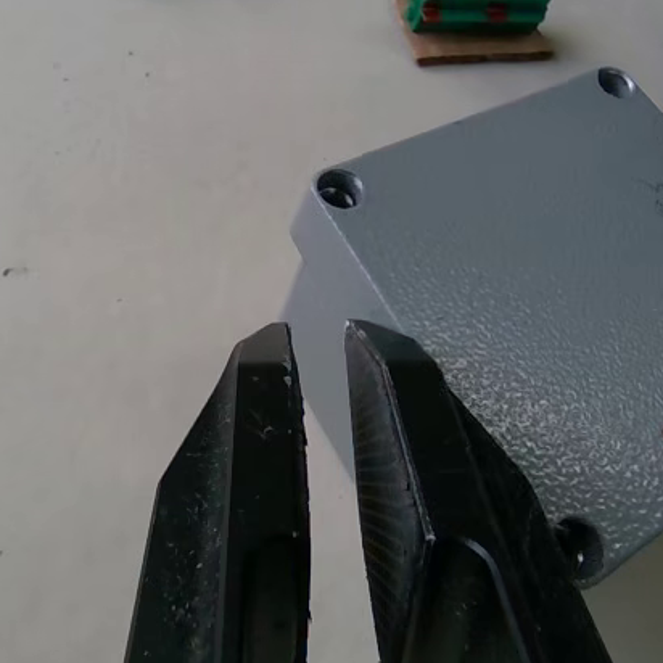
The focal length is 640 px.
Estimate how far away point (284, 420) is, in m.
0.071
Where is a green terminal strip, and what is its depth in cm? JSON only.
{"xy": [469, 4], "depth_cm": 19.9}
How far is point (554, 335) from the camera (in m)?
0.101
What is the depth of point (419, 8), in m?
0.198
